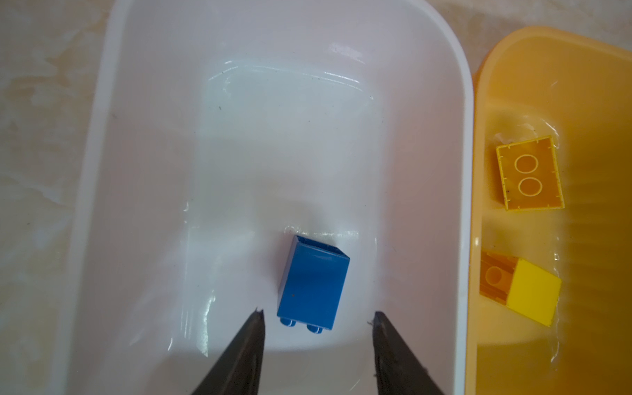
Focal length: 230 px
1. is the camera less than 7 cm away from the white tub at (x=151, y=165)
No
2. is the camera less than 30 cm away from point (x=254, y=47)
Yes
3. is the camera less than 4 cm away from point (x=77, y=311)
No
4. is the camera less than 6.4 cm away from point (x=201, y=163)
No
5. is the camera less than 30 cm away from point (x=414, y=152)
Yes
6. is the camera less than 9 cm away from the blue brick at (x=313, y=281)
No
